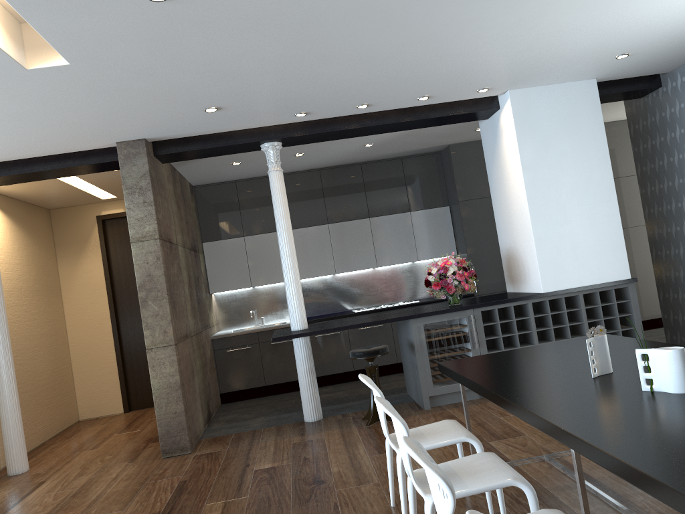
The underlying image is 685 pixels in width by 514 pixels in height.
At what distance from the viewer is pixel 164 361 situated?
5547mm

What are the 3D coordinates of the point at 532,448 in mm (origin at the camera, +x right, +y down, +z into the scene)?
(1335, 1349, 4175)

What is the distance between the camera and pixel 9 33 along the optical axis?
140 inches

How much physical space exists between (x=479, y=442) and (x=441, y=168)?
234 inches

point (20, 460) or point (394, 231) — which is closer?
point (20, 460)

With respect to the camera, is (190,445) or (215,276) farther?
(215,276)

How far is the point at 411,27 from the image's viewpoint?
13.2 feet

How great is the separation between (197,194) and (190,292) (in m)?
1.98

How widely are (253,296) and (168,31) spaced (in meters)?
5.51

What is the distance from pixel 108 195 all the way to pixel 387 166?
156 inches

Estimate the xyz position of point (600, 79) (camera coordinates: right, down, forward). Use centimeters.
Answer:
(266, -183, 612)

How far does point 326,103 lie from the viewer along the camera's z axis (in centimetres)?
543

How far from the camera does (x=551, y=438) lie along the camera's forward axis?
4.32m

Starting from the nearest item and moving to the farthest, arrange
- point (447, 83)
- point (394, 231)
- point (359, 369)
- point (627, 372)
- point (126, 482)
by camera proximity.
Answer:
1. point (627, 372)
2. point (126, 482)
3. point (447, 83)
4. point (359, 369)
5. point (394, 231)

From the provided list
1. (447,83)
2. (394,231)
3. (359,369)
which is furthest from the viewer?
(394,231)

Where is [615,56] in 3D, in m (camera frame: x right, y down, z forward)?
(2.49, -1.82, 5.40)

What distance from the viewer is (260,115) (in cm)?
548

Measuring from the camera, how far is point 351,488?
395cm

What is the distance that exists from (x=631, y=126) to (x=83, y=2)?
623 cm

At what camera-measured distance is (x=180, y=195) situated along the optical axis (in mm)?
7179

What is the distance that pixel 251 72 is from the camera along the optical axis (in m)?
4.38

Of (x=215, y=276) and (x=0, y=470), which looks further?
(x=215, y=276)

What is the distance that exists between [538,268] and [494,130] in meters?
1.62
